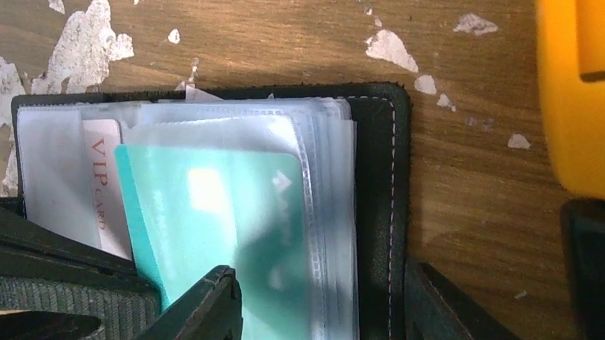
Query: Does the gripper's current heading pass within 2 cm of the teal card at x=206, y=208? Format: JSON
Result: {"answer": false}
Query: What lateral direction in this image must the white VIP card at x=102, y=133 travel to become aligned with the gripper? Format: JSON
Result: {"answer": "right"}
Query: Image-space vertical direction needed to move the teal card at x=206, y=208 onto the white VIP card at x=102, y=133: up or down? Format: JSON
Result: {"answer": "up"}
